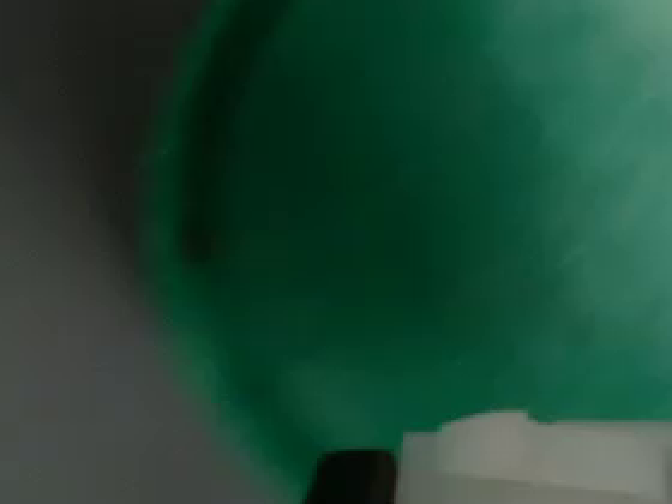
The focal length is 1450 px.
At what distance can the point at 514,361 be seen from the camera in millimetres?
155

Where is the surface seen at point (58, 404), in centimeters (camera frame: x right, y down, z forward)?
(-3.0, 1.6, 16.3)

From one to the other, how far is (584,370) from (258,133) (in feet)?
0.14

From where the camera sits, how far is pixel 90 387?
0.16 meters

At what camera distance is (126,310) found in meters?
0.16

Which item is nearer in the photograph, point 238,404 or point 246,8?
point 246,8

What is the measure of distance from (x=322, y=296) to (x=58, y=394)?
3.2cm

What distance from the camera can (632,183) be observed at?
0.14 metres

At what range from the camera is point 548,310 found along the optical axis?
0.15 metres

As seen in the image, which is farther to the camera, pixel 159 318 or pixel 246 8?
pixel 159 318

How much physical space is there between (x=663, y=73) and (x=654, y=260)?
2.1 cm

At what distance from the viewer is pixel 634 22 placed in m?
0.14

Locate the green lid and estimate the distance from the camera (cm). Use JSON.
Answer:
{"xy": [601, 130], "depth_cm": 14.3}

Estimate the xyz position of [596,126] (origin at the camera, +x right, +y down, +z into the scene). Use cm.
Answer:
(2.6, -1.2, 14.2)

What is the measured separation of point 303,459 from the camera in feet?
0.53

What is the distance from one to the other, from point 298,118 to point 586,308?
0.04 metres

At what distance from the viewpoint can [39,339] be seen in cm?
16.0
